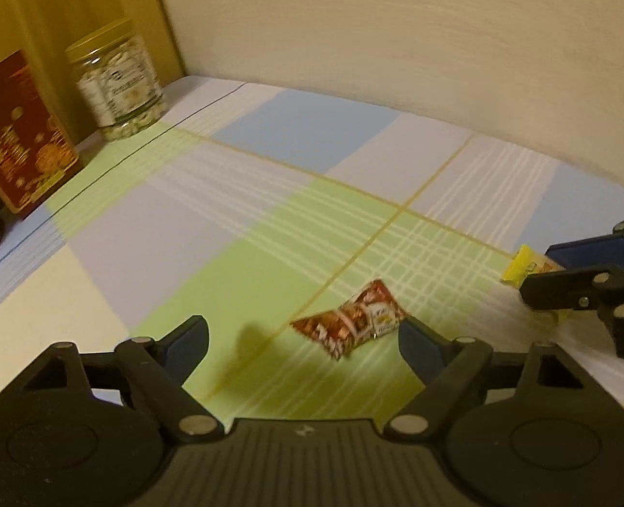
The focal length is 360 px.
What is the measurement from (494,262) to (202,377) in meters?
0.173

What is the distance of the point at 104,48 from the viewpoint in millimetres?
316

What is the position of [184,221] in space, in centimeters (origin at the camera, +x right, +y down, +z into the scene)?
(-9.7, -2.4, 26.3)

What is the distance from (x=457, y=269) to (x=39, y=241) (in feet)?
1.210

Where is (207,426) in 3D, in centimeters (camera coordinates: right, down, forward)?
(-2.0, 3.3, 6.1)

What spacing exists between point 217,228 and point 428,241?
0.143m

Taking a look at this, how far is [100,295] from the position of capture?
0.745ft

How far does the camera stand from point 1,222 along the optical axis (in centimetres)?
32.0

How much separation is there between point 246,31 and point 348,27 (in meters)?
0.152

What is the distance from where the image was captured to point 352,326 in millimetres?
165

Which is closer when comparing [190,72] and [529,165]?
[529,165]

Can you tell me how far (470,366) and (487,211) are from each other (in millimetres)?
163

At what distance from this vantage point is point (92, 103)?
35.4 centimetres

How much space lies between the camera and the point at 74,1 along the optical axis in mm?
313

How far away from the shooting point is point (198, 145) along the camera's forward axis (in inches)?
13.29

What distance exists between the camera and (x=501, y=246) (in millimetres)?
197

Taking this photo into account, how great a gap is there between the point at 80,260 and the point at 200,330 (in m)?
0.193

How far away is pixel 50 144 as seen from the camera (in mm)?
318

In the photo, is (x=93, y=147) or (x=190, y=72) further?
(x=190, y=72)

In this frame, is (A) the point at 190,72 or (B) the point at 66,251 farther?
(A) the point at 190,72

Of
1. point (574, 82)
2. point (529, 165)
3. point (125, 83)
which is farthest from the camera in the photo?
point (125, 83)

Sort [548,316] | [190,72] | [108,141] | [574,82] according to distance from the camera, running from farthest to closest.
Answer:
[190,72]
[108,141]
[574,82]
[548,316]

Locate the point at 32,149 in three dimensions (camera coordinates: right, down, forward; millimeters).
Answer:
(-311, -111, 302)
